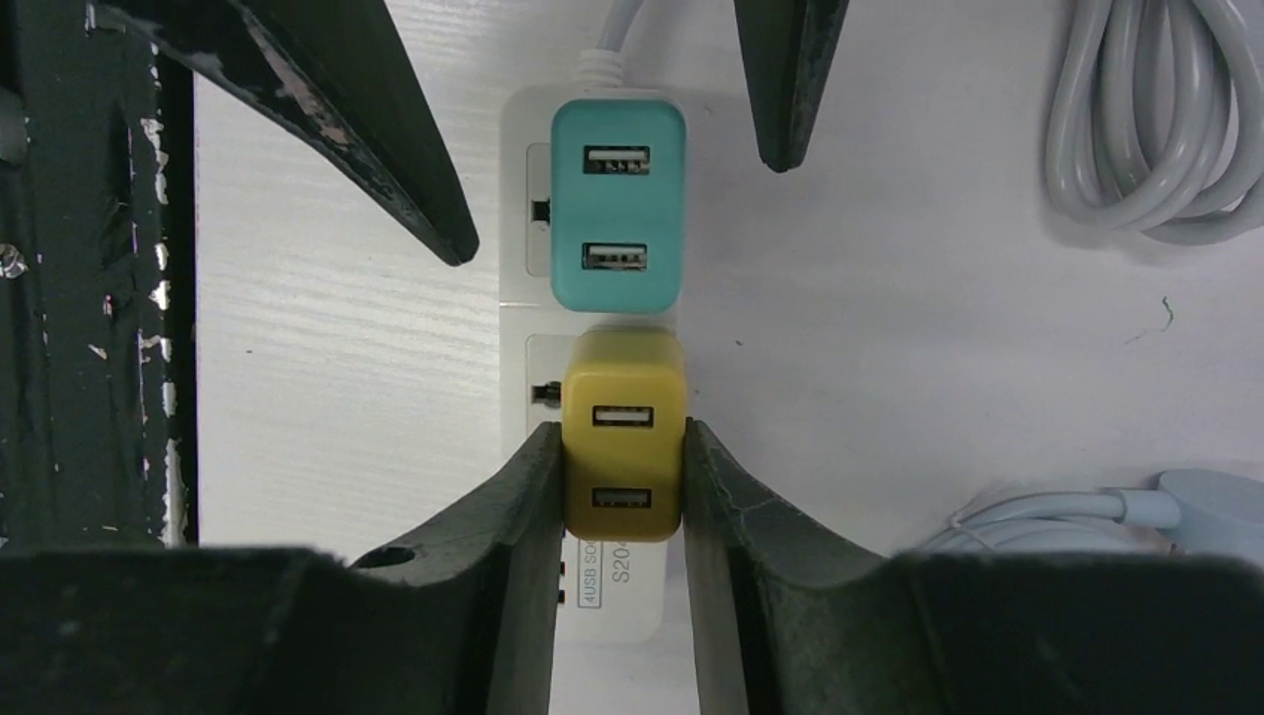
1. Starting a slow upward pan at the bottom of the picture, which would a viewer see before the other: the yellow plug at column 625, row 373 or the white power strip at column 611, row 569?
A: the white power strip
B: the yellow plug
A: the white power strip
2. If a photographer sorted just the yellow plug at column 625, row 373 and the white power strip at column 611, row 569 into near and far layers, would the yellow plug at column 625, row 373 go in the background or the foreground?
A: the foreground
B: the background
A: the foreground
3. Once the picture is rotated 180 degrees, which would have the larger top-origin y pixel value, the white power strip at column 611, row 569 or the yellow plug at column 625, row 373?
A: the white power strip
B: the yellow plug
B: the yellow plug
